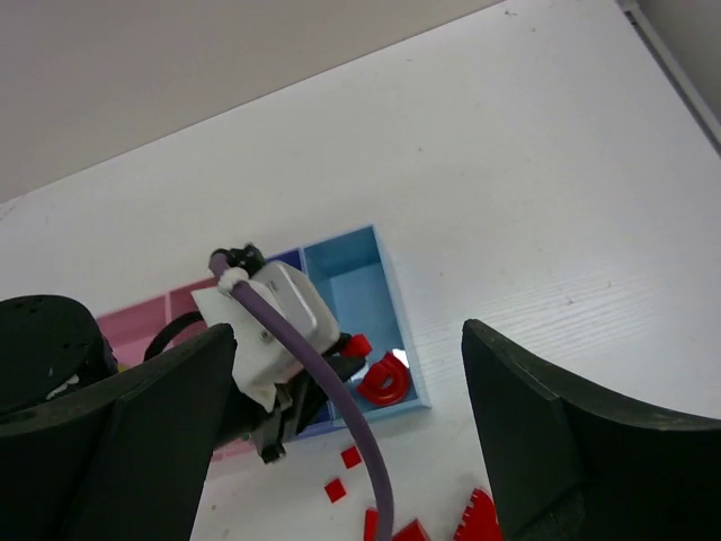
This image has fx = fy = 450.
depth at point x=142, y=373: 10.0 centimetres
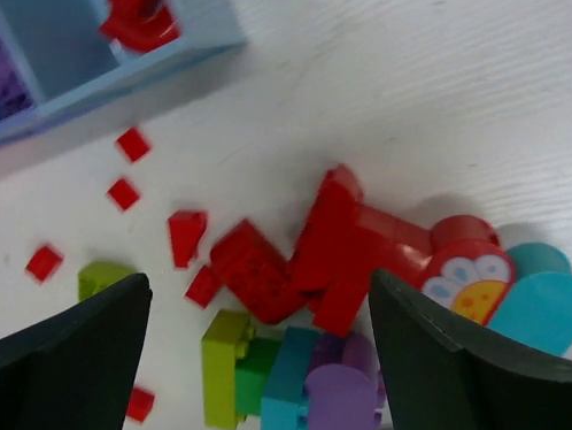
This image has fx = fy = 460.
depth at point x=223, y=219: 26.7 centimetres
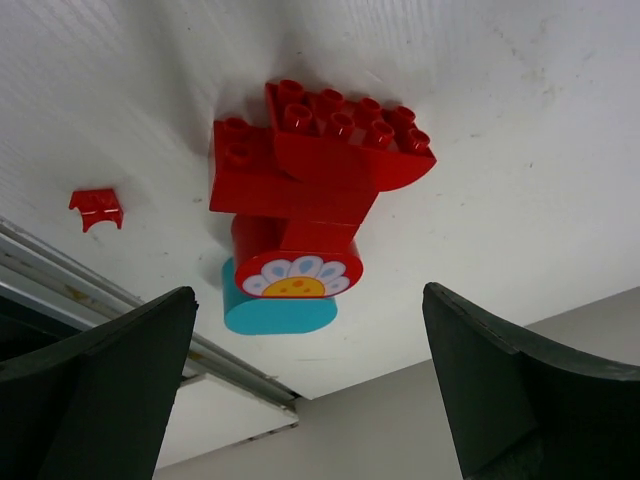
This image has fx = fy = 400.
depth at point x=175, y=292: 13.5 centimetres
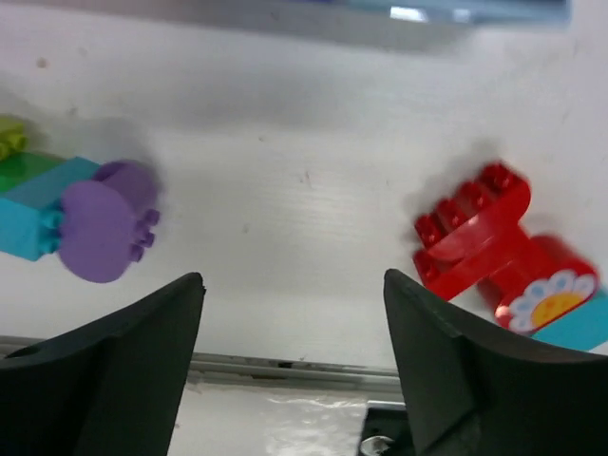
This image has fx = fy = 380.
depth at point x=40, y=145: 22.4 centimetres
